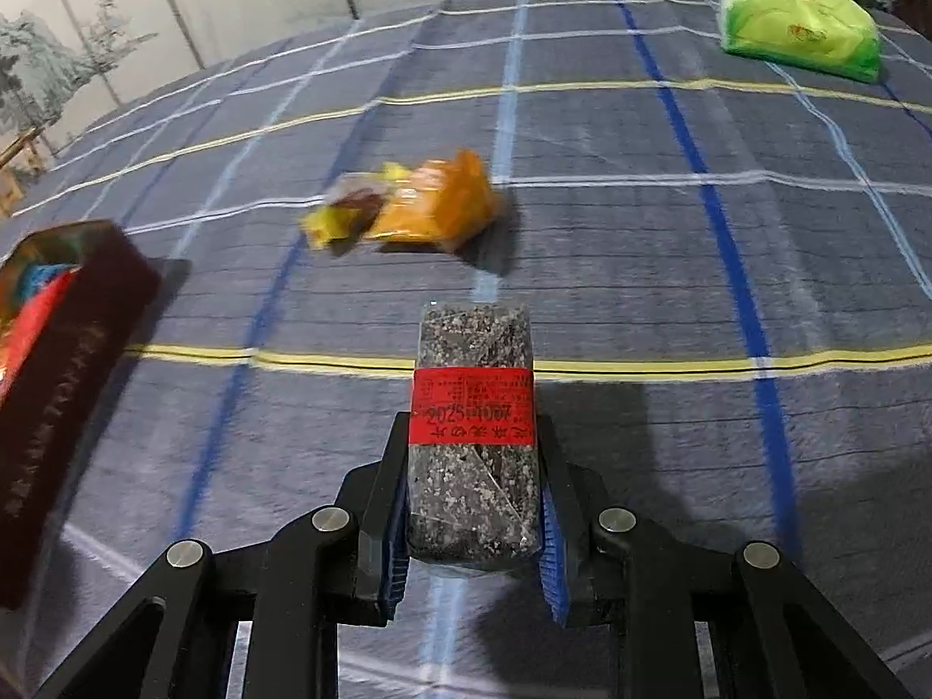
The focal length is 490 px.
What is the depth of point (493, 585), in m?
0.13
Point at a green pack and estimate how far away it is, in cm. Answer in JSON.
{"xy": [785, 18], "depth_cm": 26.2}
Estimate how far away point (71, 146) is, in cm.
62.2
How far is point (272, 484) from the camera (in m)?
0.16
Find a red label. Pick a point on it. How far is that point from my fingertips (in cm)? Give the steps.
Where the fingertips would meet: at (473, 435), depth: about 12.9 cm
Red label: at (457, 406), depth: about 10.1 cm
Ahead = object depth - fingertip depth = 10.1 - 12.9 = -2.8 cm
Right of the fingertips: about -0.4 cm
Down from the fingertips: about -1.4 cm
Distance = sqrt(ahead^2 + right^2 + down^2) = sqrt((-2.8)^2 + (-0.4)^2 + (-1.4)^2) = 3.2 cm
